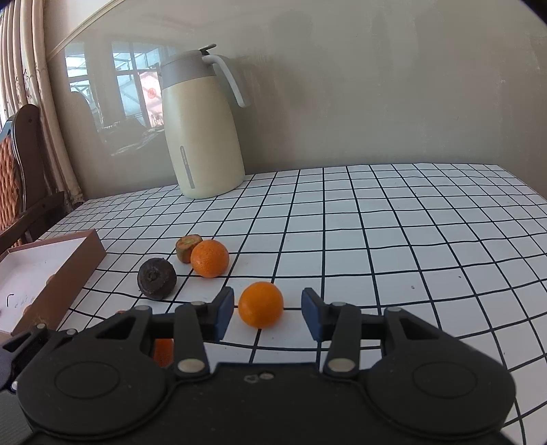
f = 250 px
Operator: which one is more distant the surface at (202, 244) or the smaller orange at (261, 304)
Robot: surface at (202, 244)
Operator: I'd like the distance from the camera to the surface at (195, 186). Report lengths in centimetres. Number only.
Robot: 43.9
Operator: In this picture, how far from the camera is the dark round fruit at (156, 279), in centimetres? Number only.
Robot: 23.3
Operator: Please estimate how far the smaller orange at (261, 304) lies from the dark round fruit at (156, 279). Report lengths in centimetres. Number only.
Robot: 11.8
